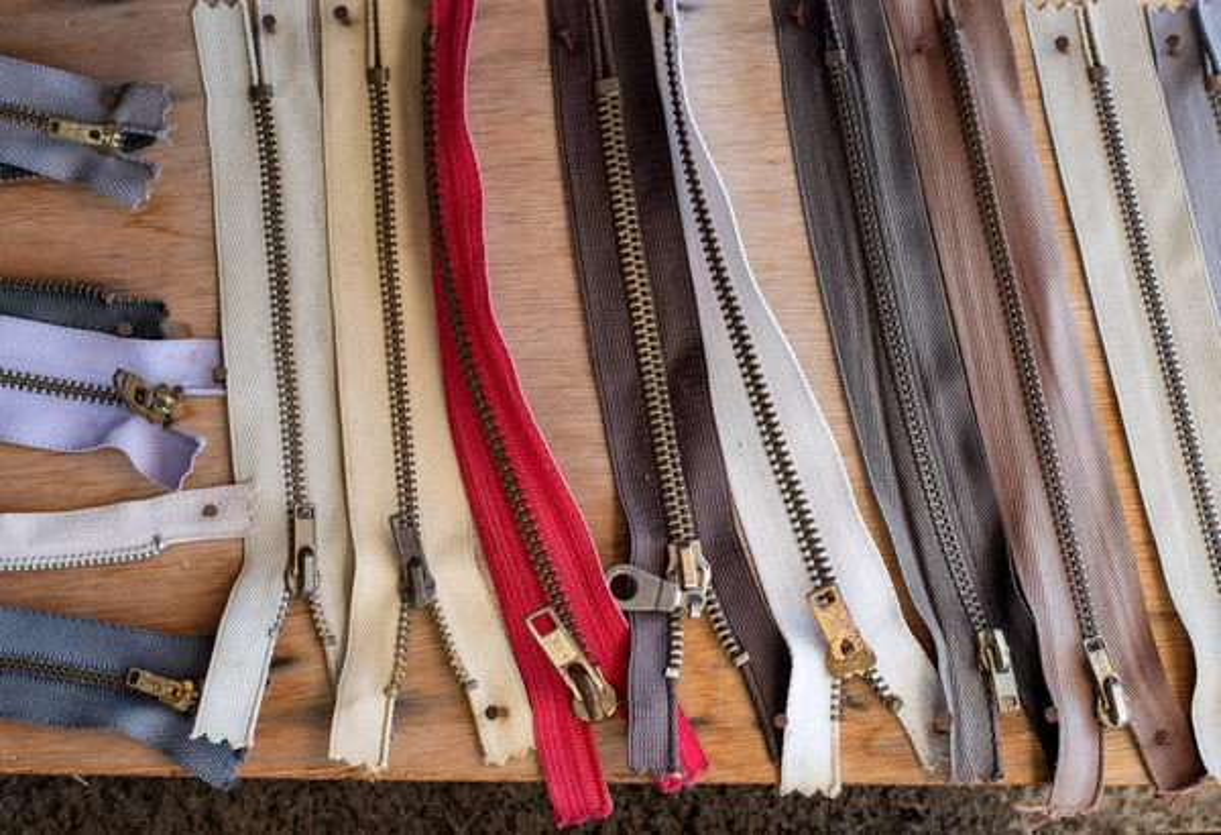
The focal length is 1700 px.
Operator: Any idea how wide the zipper slider near (574, 666) is in millimeters? Roughly is fine. Tell me briefly.
Robot: Close to 7 millimeters.
Operator: Say the depth of the zipper slider near (574, 666). Use millimeters. Roughly is fine. Tell me briefly.
Robot: 381 millimeters from the camera.
Operator: How far should the jaws open to grab the brass zipper teeth near (287, 363) in millimeters? Roughly is fine. Tell me briefly.
Robot: About 4 millimeters across.
Operator: Longest side of the brass zipper teeth near (287, 363) — how long in millimeters? Roughly is fine. Tell me briefly.
Robot: Around 150 millimeters long.
